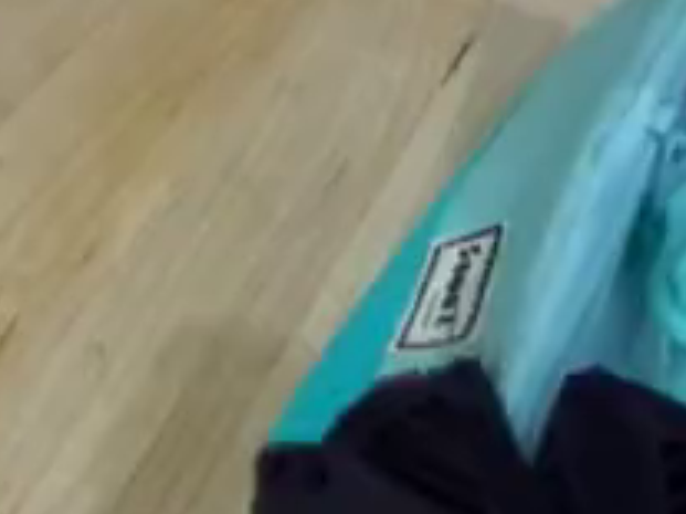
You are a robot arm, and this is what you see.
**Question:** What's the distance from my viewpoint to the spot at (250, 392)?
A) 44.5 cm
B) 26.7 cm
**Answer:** B)

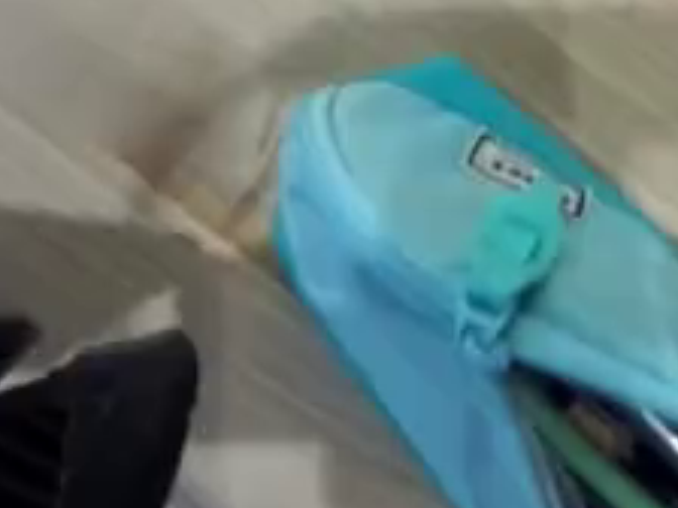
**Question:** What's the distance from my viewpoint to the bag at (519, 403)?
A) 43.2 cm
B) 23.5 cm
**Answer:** B)

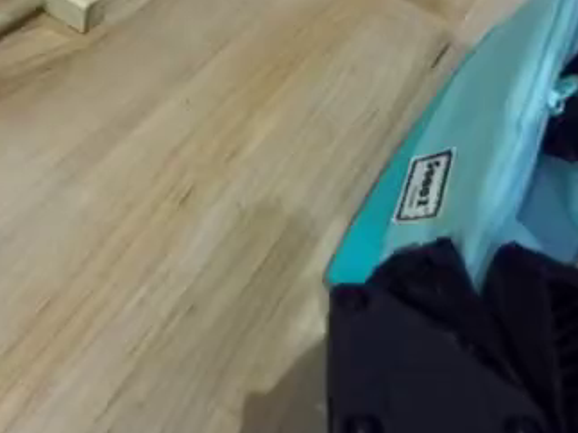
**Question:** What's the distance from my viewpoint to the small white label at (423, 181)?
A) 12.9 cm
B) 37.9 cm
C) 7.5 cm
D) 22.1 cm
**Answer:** D)

